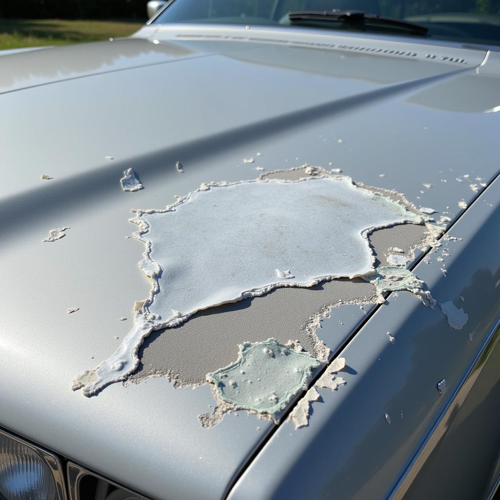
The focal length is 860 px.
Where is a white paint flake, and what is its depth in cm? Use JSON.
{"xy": [255, 249], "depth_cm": 135.6}
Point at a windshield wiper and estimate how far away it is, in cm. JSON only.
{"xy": [356, 20], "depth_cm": 256.8}
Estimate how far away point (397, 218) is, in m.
1.475
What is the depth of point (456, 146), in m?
1.730
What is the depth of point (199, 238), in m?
1.393
